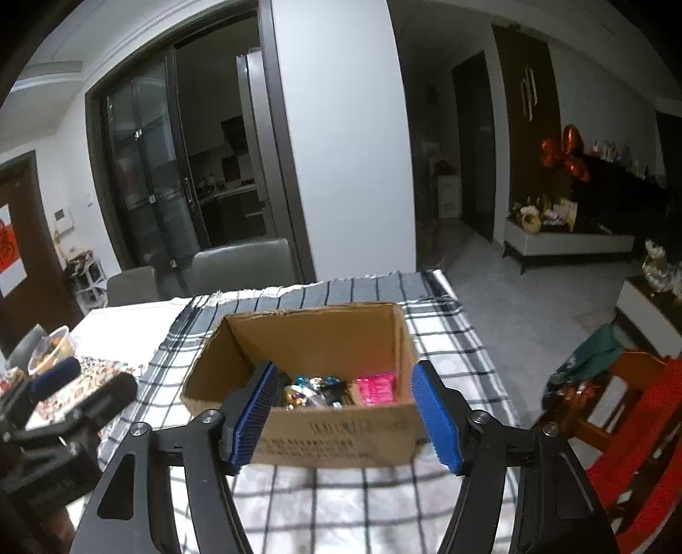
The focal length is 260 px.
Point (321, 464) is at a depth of 0.264 m.
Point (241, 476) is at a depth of 0.266 m.
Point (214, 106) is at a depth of 2.536 m.
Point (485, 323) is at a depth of 1.495 m.
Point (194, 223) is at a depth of 1.444 m.
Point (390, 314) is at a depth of 0.314 m.
